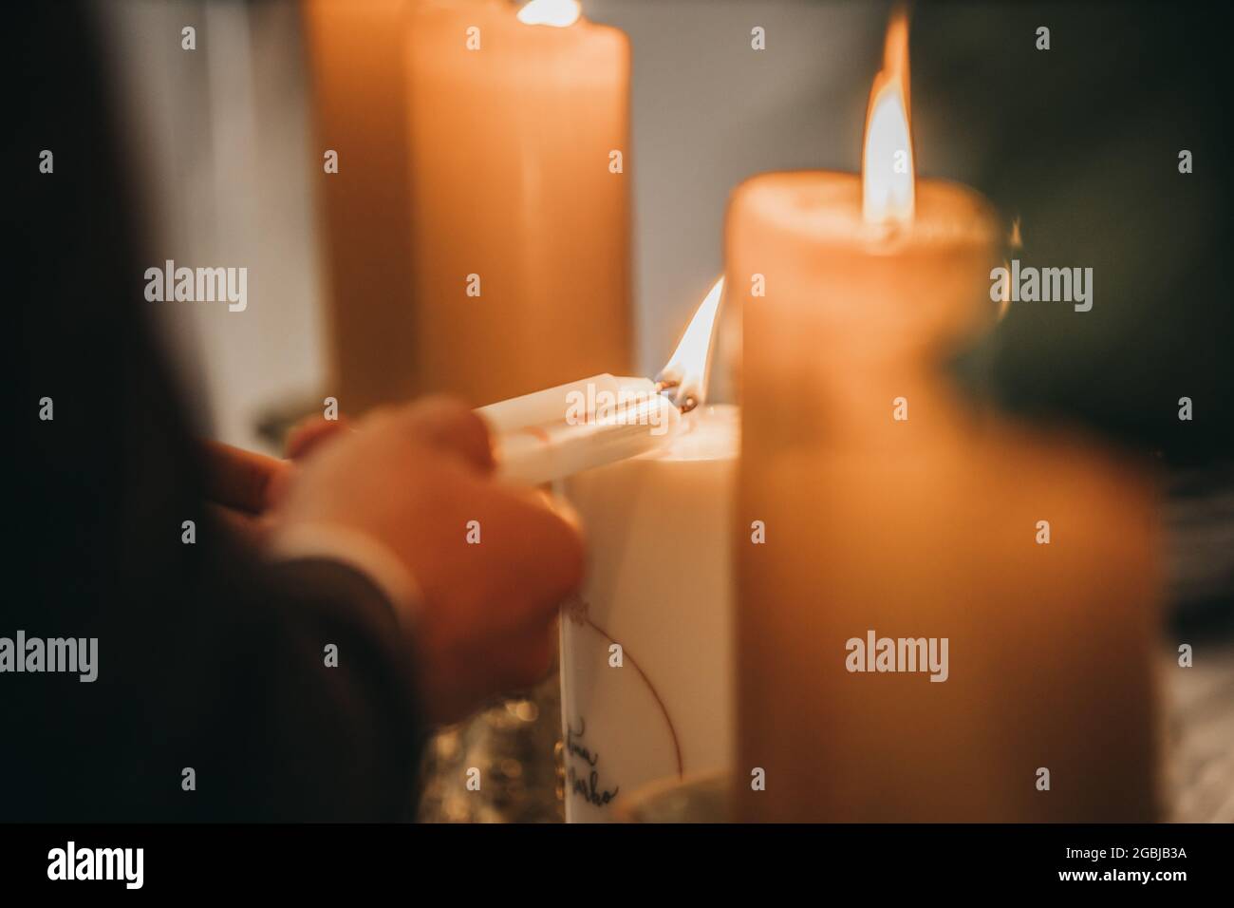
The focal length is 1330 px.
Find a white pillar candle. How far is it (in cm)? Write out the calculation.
Position in the image: (650, 620)
Endpoints: (609, 821), (683, 416)
Size in pixels = √((683 - 609)² + (821 - 416)²) = 412 px
Real size ≈ 13.0 cm
Distance from the camera = focal length · real size / size in pixels = 1330 · 13.0 / 412 = 42.0 cm
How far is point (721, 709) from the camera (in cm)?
42.4
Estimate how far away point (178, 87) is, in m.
0.500
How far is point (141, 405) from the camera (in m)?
0.412
